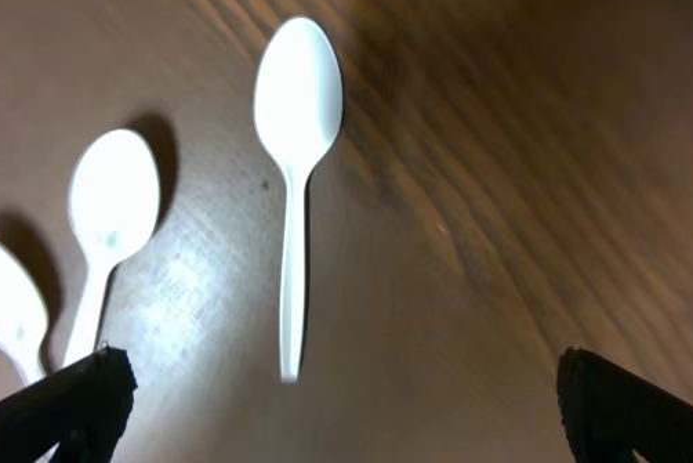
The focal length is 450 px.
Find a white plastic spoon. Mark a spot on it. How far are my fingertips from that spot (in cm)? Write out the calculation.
Where the fingertips would meet: at (335, 374), depth ≈ 9.5 cm
White plastic spoon: at (298, 91), depth ≈ 19.1 cm
Ahead = object depth - fingertip depth = 19.1 - 9.5 = 9.6 cm
Right of the fingertips ≈ -1.7 cm
Down from the fingertips ≈ -8.6 cm
Straight-line distance = √(ahead² + right² + down²) = √(9.6² + (-1.7)² + (-8.6)²) = 13.0 cm
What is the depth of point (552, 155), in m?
0.202
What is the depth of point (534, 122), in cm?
19.8
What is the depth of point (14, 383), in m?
0.231
